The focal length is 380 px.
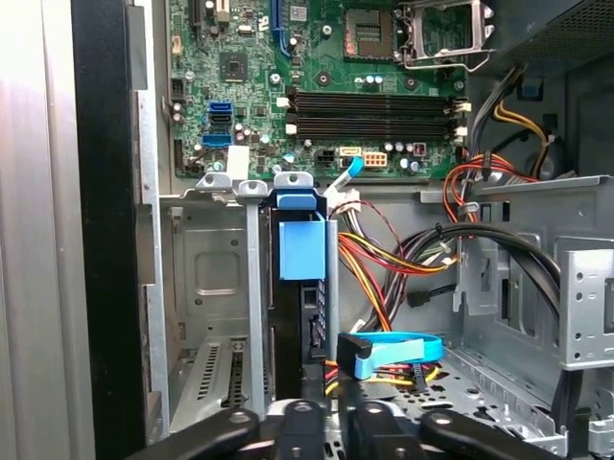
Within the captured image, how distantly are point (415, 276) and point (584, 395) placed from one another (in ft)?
0.503

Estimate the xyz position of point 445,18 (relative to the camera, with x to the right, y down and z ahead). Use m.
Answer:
(0.117, -0.184, 0.318)

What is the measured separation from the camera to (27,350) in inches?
11.94

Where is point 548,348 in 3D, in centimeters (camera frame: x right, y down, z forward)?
(15.6, 7.3, 24.2)

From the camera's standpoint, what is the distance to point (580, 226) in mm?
215

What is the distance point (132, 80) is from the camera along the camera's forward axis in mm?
145

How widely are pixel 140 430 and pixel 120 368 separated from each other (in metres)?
0.026

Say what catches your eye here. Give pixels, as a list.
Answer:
- looped blue cable (393, 346)

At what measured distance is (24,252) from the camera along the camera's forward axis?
11.80 inches

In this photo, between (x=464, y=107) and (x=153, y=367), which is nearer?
(x=153, y=367)

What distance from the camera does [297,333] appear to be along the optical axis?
0.177m

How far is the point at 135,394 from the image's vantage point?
0.146 meters

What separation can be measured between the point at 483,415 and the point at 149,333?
196mm

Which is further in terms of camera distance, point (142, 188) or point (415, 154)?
point (415, 154)

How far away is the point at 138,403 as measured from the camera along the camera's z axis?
147mm

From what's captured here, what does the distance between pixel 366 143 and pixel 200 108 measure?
13.6 centimetres

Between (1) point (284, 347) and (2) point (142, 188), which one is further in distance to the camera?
(1) point (284, 347)

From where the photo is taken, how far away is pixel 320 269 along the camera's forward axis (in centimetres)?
17.2
